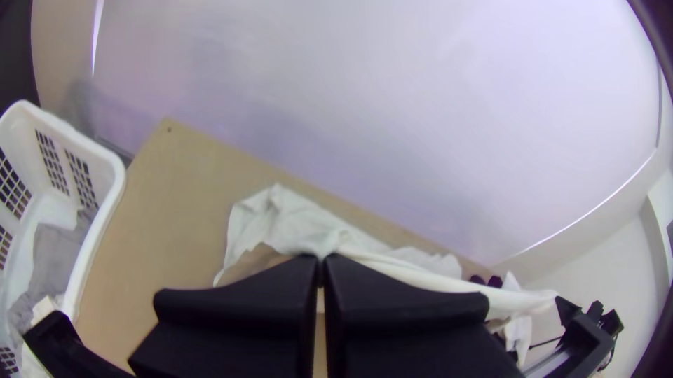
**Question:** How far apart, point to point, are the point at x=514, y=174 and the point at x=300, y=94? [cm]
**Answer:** 62.7cm

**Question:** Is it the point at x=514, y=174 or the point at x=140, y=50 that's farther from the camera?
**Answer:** the point at x=514, y=174

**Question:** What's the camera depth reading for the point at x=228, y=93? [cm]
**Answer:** 46.2cm

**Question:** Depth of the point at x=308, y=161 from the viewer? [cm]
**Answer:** 59.9cm

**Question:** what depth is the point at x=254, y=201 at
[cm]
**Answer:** 37.7cm

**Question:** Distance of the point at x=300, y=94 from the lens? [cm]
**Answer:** 45.7cm

